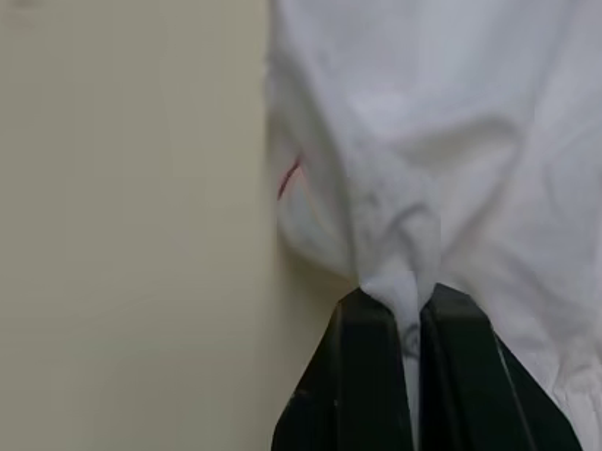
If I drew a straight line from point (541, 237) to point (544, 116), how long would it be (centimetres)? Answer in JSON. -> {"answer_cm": 2.6}
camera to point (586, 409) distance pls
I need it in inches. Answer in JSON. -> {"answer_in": 3.5}
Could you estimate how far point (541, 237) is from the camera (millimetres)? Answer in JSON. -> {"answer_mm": 96}
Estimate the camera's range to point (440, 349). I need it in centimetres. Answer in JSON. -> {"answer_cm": 6.9}
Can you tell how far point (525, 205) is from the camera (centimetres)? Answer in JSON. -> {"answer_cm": 9.8}
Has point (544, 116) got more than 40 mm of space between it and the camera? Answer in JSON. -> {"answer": true}
